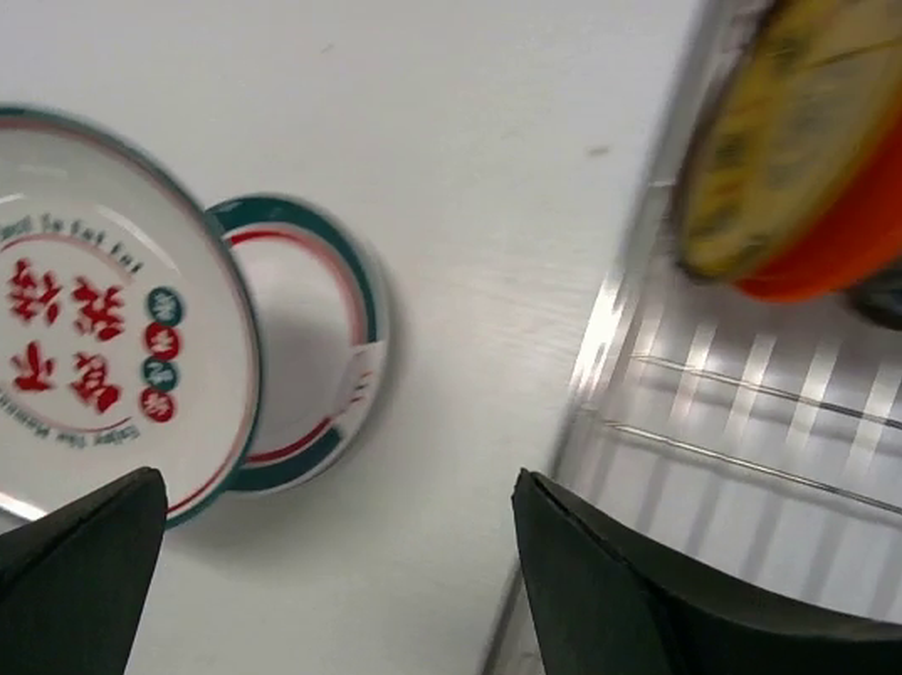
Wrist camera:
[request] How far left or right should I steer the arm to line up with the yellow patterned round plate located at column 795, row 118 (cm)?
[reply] right by 17.9 centimeters
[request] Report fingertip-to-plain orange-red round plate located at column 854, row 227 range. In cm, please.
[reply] 21.2 centimeters
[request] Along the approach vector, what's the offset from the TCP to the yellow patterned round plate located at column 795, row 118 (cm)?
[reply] 18.0 centimeters
